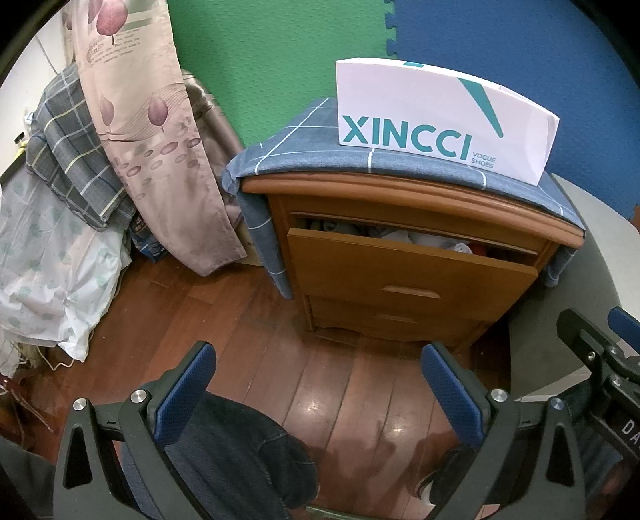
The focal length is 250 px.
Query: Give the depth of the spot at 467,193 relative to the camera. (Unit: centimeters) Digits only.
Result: 27.3
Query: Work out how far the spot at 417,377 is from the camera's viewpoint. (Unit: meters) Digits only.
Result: 0.536
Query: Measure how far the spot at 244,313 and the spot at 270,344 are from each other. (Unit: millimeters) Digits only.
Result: 130
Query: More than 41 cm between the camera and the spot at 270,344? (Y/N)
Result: Y
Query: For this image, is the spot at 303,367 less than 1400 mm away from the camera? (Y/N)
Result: Y
